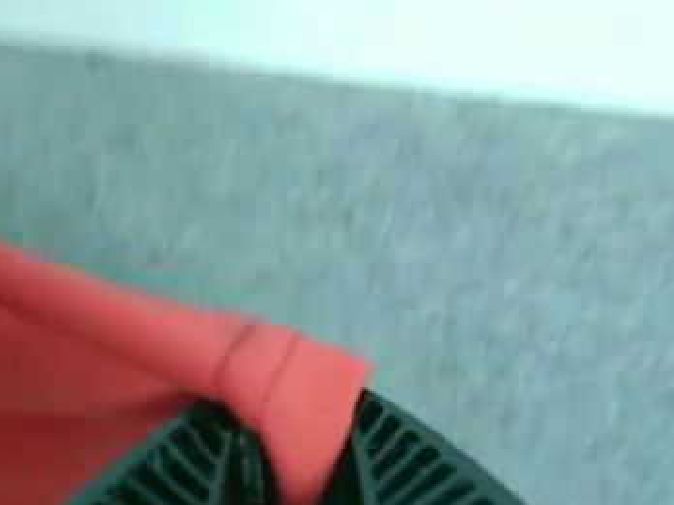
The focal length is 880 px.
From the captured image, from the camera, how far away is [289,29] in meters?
0.497

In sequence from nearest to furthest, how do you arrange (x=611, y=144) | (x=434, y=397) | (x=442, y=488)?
(x=442, y=488) < (x=434, y=397) < (x=611, y=144)

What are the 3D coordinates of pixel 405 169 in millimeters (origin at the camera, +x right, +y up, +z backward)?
(36, 44, -457)

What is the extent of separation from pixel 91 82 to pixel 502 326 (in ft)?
0.913

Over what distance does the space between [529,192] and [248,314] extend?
0.154 meters

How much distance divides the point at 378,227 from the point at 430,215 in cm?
2.7

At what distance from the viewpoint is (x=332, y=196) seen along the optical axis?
1.483ft

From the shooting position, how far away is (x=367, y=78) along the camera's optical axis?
49.7cm

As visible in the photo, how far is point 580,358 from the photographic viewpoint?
15.43 inches

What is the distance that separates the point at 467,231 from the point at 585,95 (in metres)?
0.112

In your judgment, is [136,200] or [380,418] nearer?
[380,418]

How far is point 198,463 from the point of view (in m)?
0.113

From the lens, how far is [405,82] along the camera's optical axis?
1.614 ft

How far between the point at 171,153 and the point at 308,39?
103 mm

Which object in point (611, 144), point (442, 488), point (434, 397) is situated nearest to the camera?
point (442, 488)

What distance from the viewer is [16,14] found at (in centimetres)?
53.9

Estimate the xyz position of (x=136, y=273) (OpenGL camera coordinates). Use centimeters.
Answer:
(-9.7, -1.0, -43.6)

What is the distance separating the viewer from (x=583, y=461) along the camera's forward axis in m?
0.366

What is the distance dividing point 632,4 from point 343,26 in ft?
0.509

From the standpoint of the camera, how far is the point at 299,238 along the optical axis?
0.439m

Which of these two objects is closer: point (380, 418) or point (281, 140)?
point (380, 418)

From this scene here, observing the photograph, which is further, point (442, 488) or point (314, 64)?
point (314, 64)

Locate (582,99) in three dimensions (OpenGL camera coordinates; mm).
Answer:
(135, 84, -474)
